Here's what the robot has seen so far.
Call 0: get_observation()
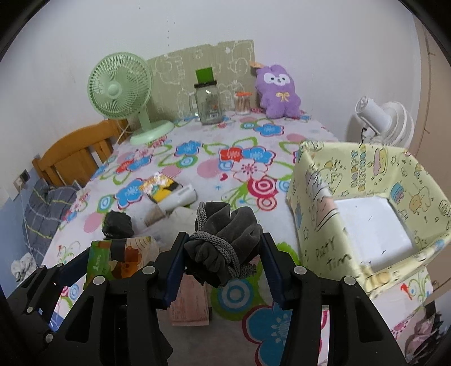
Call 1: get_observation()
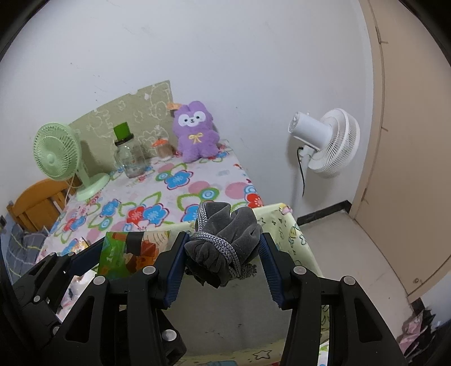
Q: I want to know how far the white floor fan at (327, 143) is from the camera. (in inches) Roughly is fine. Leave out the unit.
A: 21
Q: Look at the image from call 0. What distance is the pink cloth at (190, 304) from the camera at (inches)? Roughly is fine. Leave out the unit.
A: 6
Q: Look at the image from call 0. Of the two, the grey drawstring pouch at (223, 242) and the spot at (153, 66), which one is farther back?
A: spot at (153, 66)
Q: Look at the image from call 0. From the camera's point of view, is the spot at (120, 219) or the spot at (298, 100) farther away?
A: spot at (298, 100)
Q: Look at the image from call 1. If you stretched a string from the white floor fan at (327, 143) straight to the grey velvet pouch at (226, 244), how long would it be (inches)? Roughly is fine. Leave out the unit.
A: 24
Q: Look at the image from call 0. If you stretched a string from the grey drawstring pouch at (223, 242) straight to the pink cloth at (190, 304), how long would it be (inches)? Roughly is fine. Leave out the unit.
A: 4
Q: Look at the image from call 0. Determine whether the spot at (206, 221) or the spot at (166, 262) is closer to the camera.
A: spot at (166, 262)
